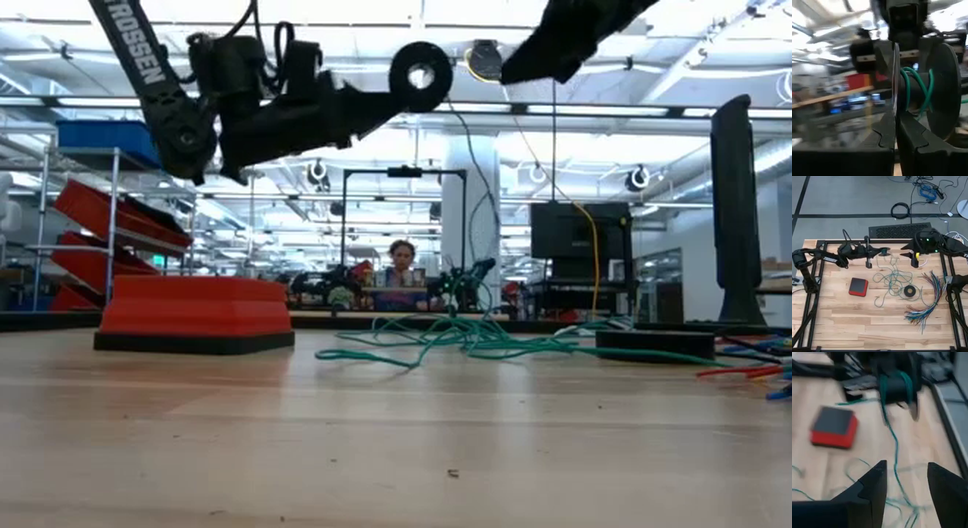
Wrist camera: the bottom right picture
What distance separates the surface at column 827, row 403 from the camera? Answer: 540mm
What's the depth to the surface at column 909, row 478? Answer: 405mm
Camera-to-surface at column 835, row 490 range? Answer: 374mm
